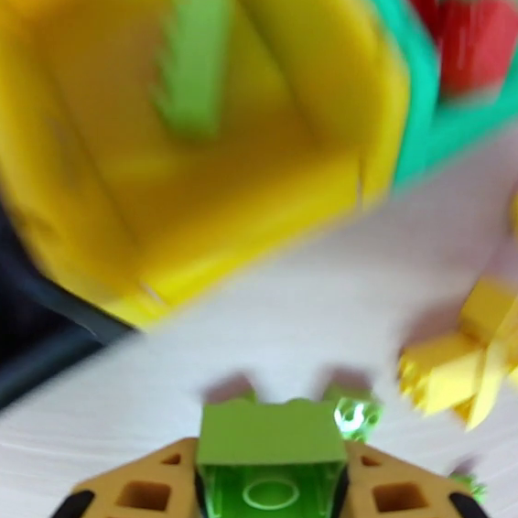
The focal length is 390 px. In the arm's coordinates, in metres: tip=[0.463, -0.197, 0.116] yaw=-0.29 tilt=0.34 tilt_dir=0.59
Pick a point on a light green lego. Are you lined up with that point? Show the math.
Light green lego: at (270, 450)
Spot straight below the gripper: (277, 456)
Offset right in the image ≈ -0.005 m
Offset up in the image ≈ 0.013 m
Image right, in the arm's axes = (cos(yaw), sin(yaw)) = (cos(-0.29), sin(-0.29)) = (0.958, -0.286)
Image up, in the arm's axes = (-sin(yaw), cos(yaw)) = (0.286, 0.958)
Move = offset right · image right + offset up · image up = -0.005 · (0.958, -0.286) + 0.013 · (0.286, 0.958) = (-0.001, 0.014) m
New position = tip + move = (0.463, -0.197) + (-0.001, 0.014) = (0.462, -0.183) m
Distance to move = √((-0.001)² + 0.014²) = 0.014 m
Lined up (within 0.02 m)? 0.014 < 0.02, so yes
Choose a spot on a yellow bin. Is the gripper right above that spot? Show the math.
Yellow bin: at (339, 194)
Spot straight below the gripper: (277, 456)
Offset right in the image ≈ 0.040 m
Offset up in the image ≈ 0.063 m
Image right, in the arm's axes = (cos(yaw), sin(yaw)) = (cos(-0.29), sin(-0.29)) = (0.958, -0.286)
Image up, in the arm's axes = (-sin(yaw), cos(yaw)) = (0.286, 0.958)
Move = offset right · image right + offset up · image up = 0.040 · (0.958, -0.286) + 0.063 · (0.286, 0.958) = (0.056, 0.049) m
New position = tip + move = (0.463, -0.197) + (0.056, 0.049) = (0.519, -0.148) m
Distance to move = √(0.056² + 0.049²) = 0.074 m
Lined up (within 0.02 m)? 0.074 ≥ 0.02, so no
